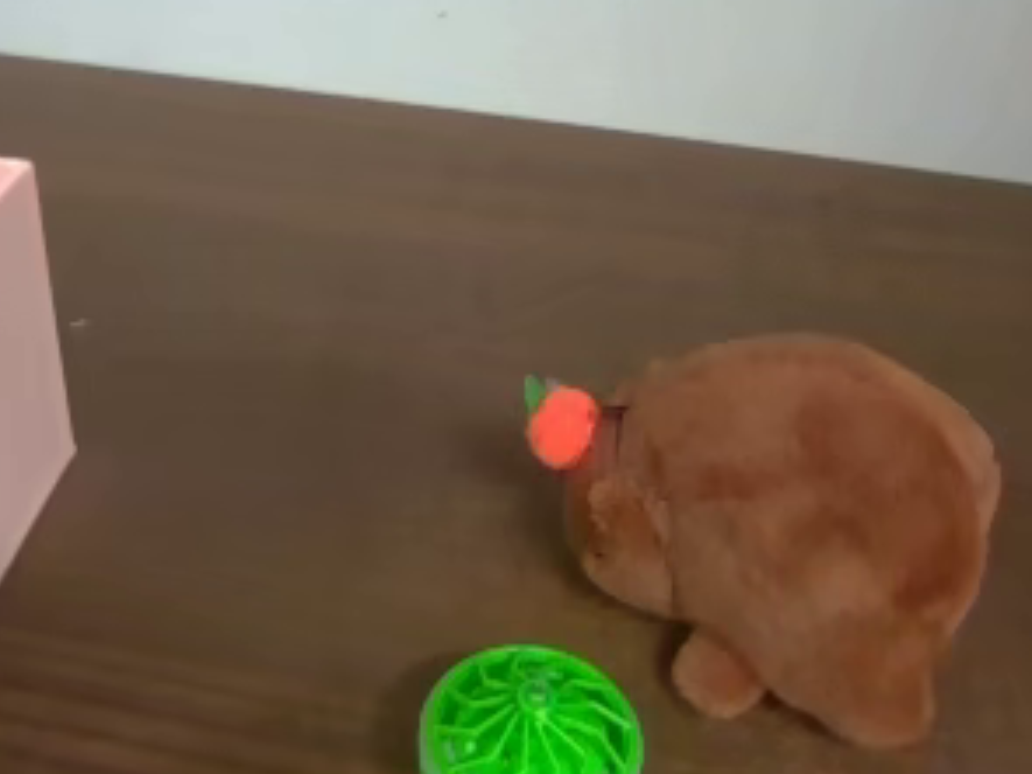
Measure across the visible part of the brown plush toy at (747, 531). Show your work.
True size ≈ 10.0 cm
Endpoints: (713, 712), (784, 337)
Size in the image = √((784 − 713)² + (712 − 337)²) = 382 px
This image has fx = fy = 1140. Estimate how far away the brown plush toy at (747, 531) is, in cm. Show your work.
Depth = focal length × true size ÷ size in the image = 1140 × 10.0 ÷ 382 = 29.8 cm
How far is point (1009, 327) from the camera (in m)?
0.489
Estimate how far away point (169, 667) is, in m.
0.298
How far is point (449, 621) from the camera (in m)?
0.320
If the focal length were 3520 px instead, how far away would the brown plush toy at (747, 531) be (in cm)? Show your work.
Depth = focal length × true size ÷ size in the image = 3520 × 10.0 ÷ 382 = 92.1 cm
